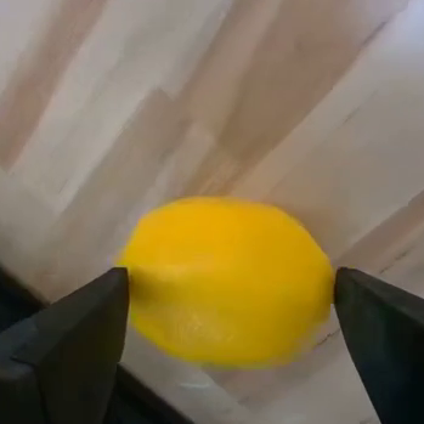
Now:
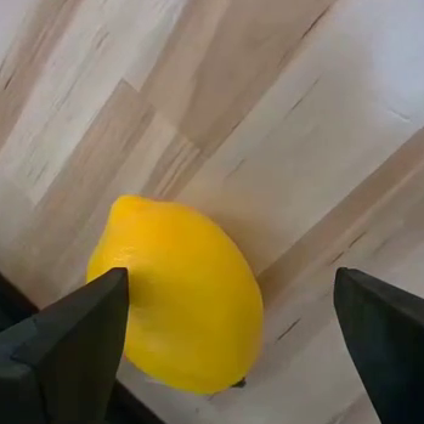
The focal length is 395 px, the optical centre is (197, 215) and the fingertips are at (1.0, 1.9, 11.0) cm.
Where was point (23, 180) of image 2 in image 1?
[46, 187]
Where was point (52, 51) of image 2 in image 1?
[75, 54]
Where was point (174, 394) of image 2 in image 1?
[205, 395]
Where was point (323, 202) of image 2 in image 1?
[373, 215]
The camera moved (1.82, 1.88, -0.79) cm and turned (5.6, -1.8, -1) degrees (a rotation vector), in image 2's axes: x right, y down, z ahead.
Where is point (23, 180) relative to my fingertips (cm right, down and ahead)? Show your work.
Same point in image 1: (46, 187)
Lens distortion: small
With the camera's turn undone = (46, 187) rotated by (-5.6, 1.8, 1) degrees = (61, 223)
Disparity in y = 223 - 180 = 43 px
Pixels from centre = 223 - 215 = 8 px
Depth = (focal length * move down - pixels from centre * move ahead) / disparity = (395 * 1.88 - 8 * (-0.79)) / 43 = (742.6 - (-6.32)) / 43 = 748.92 / 43 = 17.4 cm
Right of the camera = (x - centre x) * depth / focal length = (23 - 197) * 17.4 / 395 = -7.7 cm
Down from the camera = (y - centre y) * depth / focal length = (180 - 215) * 17.4 / 395 = -1.5 cm
Offset = (right, down, depth) - fingertips = (-7.7, -1.5, 17.4) - (1.0, 1.9, 11.0) = (-8.7, -3.4, 6.4) cm
Between the fingers? no
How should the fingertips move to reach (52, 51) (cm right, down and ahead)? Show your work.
Same point in image 1: (75, 54)
Lens distortion: small
With the camera's turn undone = (75, 54) rotated by (-5.6, 1.8, 1) degrees = (95, 97)
Disparity in y = 97 - 51 = 46 px
Pixels from centre = 97 - 215 = -118 px
Depth = (focal length * move down - pixels from centre * move ahead) / disparity = (395 * 1.88 - (-118) * (-0.79)) / 46 = (742.6 - 93.22) / 46 = 649.38 / 46 = 14.1 cm
Right of the camera = (x - centre x) * depth / focal length = (52 - 197) * 14.1 / 395 = -5.2 cm
Down from the camera = (y - centre y) * depth / focal length = (51 - 215) * 14.1 / 395 = -5.9 cm
Offset = (right, down, depth) - fingertips = (-5.2, -5.9, 14.1) - (1.0, 1.9, 11.0) = (-6.2, -7.8, 3.1) cm
Between the fingers? no
